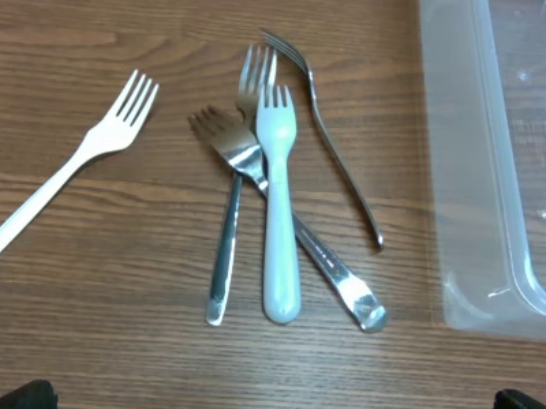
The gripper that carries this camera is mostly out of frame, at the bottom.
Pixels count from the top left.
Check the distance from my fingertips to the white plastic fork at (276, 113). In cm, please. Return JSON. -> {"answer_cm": 22.5}
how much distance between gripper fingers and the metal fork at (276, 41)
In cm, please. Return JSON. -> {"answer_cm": 30.3}
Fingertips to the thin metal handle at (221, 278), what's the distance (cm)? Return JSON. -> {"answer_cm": 17.6}
